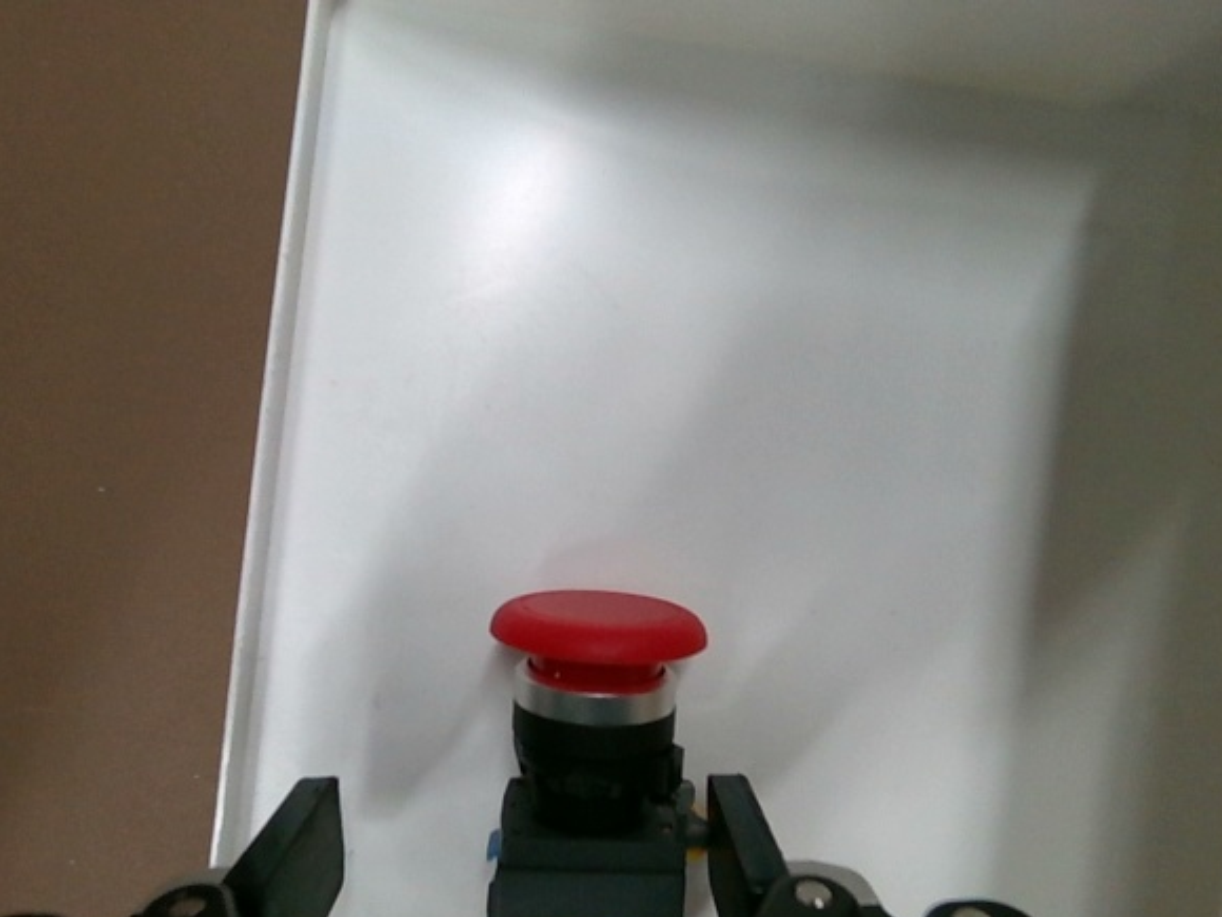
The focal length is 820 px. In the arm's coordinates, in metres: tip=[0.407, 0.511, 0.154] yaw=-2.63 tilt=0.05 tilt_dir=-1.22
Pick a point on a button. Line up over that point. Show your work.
Button: at (595, 800)
Going straight down, the gripper lands at: (521, 806)
Gap right in the picture: about 0.014 m
Gap up in the picture: about 0.013 m
Picture right, in the arm's axes = (cos(yaw), sin(yaw)) = (cos(-2.63), sin(-2.63)) = (-0.872, -0.490)
Picture up, in the arm's axes = (-sin(yaw), cos(yaw)) = (0.490, -0.872)
Move = gap right * picture right + gap up * picture up = 0.014 * (-0.872, -0.490) + 0.013 * (0.490, -0.872) = (-0.006, -0.018) m
New position = tip + move = (0.407, 0.511) + (-0.006, -0.018) = (0.401, 0.493) m
Length of the move = sqrt((-0.006)^2 + (-0.018)^2) = 0.019 m
Lined up before the move (within 0.02 m)? 0.019 < 0.02, so yes
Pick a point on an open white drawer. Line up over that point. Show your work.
Open white drawer: at (782, 382)
Going straight down, the gripper lands at: (521, 806)
Gap right in the picture: about 0.053 m
Gap up in the picture: about 0.085 m
Picture right, in the arm's axes = (cos(yaw), sin(yaw)) = (cos(-2.63), sin(-2.63)) = (-0.872, -0.490)
Picture up, in the arm's axes = (-sin(yaw), cos(yaw)) = (0.490, -0.872)
Move = gap right * picture right + gap up * picture up = 0.053 * (-0.872, -0.490) + 0.085 * (0.490, -0.872) = (-0.005, -0.100) m
New position = tip + move = (0.407, 0.511) + (-0.005, -0.100) = (0.402, 0.411) m
Length of the move = sqrt((-0.005)^2 + (-0.100)^2) = 0.100 m
Lined up before the move (within 0.02 m)? 0.100 >= 0.02, so no
